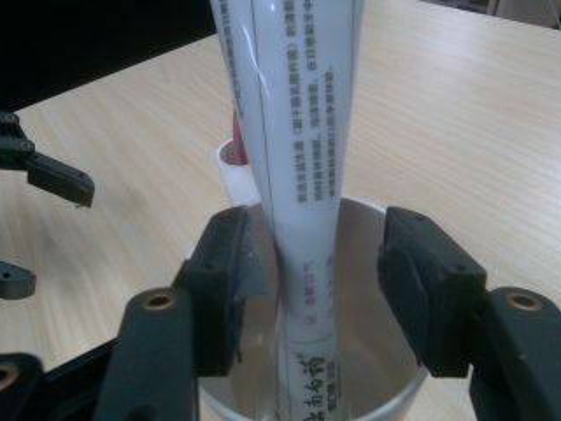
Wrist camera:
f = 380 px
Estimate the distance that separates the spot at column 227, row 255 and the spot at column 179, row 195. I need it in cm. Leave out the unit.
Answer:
22.4
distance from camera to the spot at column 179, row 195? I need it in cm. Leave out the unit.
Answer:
28.9
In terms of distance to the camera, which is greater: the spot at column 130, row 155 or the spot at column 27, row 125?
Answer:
spot at column 27, row 125
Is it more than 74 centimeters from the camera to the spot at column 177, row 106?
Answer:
no
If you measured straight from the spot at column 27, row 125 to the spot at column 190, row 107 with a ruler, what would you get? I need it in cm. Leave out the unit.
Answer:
16.9
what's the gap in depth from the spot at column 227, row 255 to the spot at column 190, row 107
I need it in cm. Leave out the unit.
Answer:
29.9
